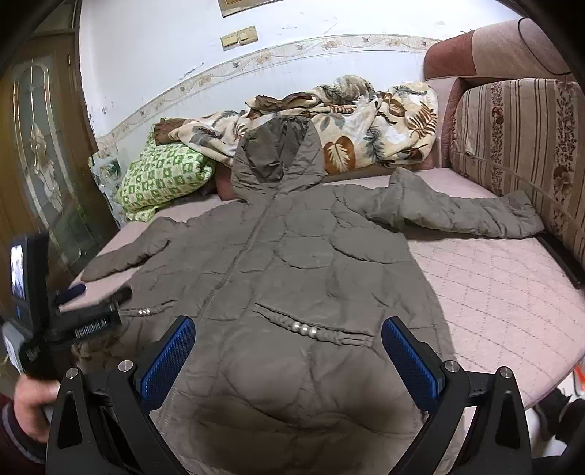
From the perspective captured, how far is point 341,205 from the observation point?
0.448 meters

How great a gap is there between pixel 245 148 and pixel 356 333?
1.936 feet

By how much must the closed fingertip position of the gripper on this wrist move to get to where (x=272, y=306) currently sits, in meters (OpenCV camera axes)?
(-0.020, 0.025, 0.123)

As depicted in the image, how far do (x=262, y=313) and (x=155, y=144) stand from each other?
38.64 inches

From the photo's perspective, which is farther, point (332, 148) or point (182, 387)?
point (332, 148)

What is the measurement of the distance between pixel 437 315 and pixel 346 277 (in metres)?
0.118

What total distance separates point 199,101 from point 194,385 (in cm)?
115.6

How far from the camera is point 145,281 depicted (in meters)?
0.362

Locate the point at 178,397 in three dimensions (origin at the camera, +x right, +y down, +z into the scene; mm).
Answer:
(-113, 149, 175)

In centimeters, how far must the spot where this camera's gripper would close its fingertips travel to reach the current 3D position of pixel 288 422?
10.2

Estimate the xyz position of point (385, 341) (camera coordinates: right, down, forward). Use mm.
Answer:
(49, 45, 100)

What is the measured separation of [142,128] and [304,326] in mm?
1357

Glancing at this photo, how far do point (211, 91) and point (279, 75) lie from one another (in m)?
0.333

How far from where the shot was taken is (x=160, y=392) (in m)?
0.063

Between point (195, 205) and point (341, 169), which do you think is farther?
point (195, 205)

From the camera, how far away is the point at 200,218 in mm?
591

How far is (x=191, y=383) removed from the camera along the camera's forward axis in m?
0.187

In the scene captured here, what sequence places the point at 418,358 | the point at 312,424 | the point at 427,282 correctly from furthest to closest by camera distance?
the point at 427,282 > the point at 312,424 > the point at 418,358

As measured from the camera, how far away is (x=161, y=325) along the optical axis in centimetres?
26.1

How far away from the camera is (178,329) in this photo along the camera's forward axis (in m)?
0.092

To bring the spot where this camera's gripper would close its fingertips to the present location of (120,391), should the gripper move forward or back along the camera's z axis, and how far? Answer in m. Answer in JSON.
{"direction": "back", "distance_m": 0.082}

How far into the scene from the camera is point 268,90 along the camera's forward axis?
817 mm

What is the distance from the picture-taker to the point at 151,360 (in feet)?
0.221

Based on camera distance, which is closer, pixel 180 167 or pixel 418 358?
pixel 418 358

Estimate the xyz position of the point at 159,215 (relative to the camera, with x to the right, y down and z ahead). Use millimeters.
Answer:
(-516, -147, 790)

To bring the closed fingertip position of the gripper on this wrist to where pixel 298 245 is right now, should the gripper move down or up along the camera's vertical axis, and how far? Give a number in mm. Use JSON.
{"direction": "up", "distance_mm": 47}

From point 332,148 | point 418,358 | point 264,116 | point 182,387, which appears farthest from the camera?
point 264,116
